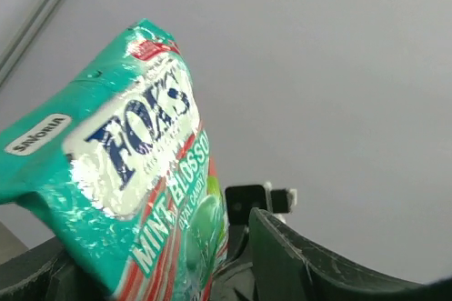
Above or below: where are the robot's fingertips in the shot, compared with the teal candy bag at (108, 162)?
The robot's fingertips appear below the teal candy bag at (108, 162) in the shot.
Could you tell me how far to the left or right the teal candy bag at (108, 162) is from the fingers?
Approximately 2.4cm left.
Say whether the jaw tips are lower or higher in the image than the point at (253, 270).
In the image, the jaw tips appear higher than the point at (253, 270).
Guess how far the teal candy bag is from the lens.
11.7cm or so.
